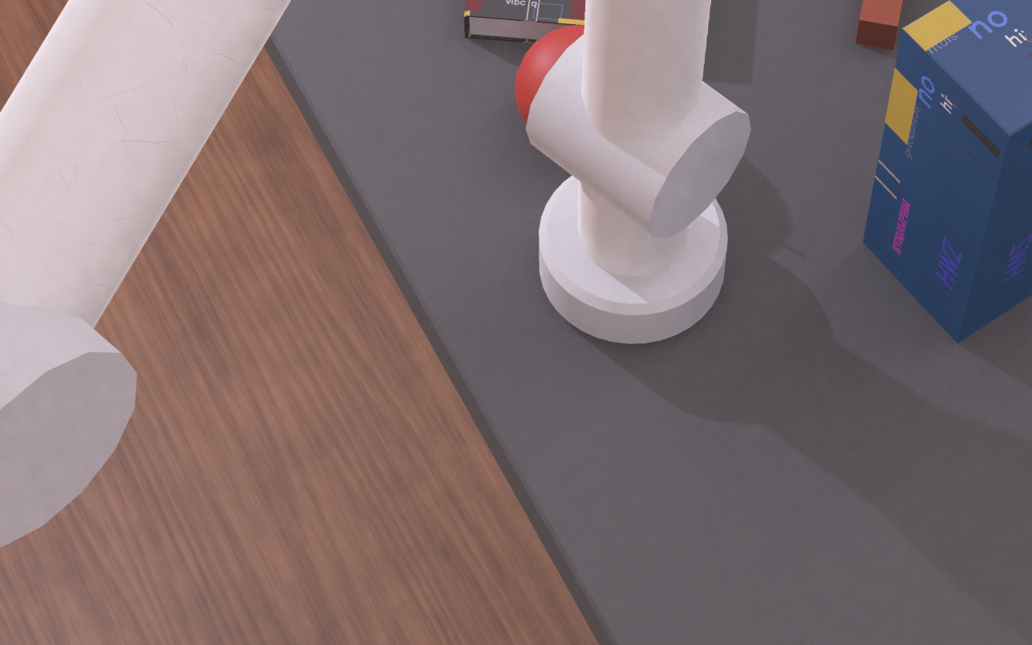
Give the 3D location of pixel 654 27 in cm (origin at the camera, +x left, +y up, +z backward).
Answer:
(-5.9, 12.6, -112.7)

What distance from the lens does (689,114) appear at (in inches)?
47.02

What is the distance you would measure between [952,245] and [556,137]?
19.9 cm

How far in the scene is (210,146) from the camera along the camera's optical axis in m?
2.329

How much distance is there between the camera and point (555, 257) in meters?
1.298

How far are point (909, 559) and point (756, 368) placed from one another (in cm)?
12.4

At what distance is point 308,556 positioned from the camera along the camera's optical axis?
2119mm

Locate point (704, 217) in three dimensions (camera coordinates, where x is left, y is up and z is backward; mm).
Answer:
(-93, 52, -1309)

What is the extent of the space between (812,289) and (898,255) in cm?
4.6

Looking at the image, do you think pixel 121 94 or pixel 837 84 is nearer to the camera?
pixel 121 94

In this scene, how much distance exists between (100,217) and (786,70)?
70.8 cm

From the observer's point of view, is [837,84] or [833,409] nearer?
[833,409]

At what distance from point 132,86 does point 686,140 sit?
477 millimetres

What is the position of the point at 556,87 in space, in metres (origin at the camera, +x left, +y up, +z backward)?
(-0.019, 0.107, -1.212)

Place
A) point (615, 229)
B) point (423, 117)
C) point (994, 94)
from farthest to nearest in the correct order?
point (423, 117)
point (615, 229)
point (994, 94)

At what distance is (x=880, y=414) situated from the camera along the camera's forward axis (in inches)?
50.80

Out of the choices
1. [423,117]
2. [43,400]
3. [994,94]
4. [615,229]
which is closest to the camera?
[43,400]

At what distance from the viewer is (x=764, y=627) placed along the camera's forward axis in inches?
48.50

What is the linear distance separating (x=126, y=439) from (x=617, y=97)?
1.085 metres

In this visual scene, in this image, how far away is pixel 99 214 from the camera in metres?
0.749

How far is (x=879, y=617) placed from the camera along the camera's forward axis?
1.234 meters

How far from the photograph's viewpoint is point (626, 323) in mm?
1292
